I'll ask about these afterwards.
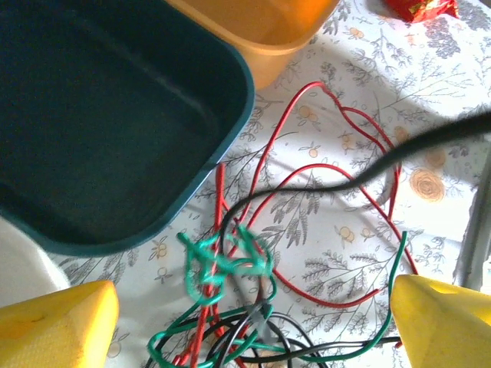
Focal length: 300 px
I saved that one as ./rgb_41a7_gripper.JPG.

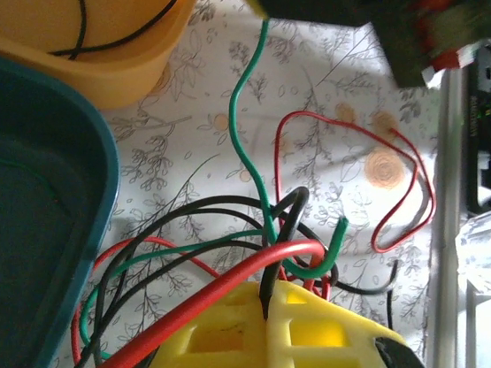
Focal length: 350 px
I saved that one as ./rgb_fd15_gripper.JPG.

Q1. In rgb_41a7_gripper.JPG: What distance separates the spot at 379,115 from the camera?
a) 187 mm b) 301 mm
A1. b

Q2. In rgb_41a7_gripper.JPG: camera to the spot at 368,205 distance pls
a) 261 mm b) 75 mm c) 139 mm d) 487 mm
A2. a

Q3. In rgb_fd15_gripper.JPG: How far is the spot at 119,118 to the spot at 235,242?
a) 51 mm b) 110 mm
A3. b

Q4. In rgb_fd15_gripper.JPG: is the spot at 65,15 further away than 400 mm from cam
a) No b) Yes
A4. a

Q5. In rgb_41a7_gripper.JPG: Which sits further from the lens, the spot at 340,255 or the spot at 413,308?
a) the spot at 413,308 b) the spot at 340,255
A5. b

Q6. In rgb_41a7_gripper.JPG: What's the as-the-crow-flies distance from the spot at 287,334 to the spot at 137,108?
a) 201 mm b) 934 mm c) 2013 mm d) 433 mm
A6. a

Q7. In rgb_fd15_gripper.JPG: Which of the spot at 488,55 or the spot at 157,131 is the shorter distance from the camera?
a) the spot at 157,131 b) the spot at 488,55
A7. a

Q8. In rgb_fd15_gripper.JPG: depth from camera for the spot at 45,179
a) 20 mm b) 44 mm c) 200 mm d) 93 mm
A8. c

